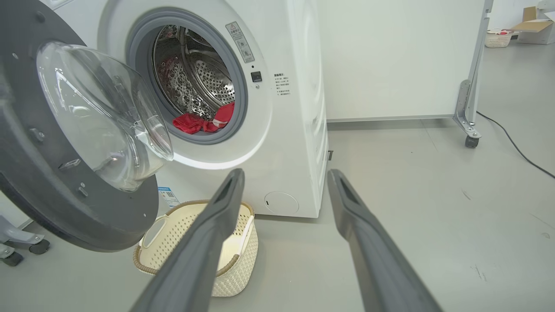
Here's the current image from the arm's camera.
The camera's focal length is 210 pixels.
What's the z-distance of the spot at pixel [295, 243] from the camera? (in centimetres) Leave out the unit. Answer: 60.8
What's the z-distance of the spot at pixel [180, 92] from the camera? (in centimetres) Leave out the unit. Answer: 66.1
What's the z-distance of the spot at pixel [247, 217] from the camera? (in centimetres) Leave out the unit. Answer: 58.4
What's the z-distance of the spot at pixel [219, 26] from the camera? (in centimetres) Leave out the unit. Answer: 41.1
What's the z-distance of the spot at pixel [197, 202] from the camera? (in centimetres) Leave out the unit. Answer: 63.1
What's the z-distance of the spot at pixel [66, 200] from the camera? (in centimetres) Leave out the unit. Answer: 22.8
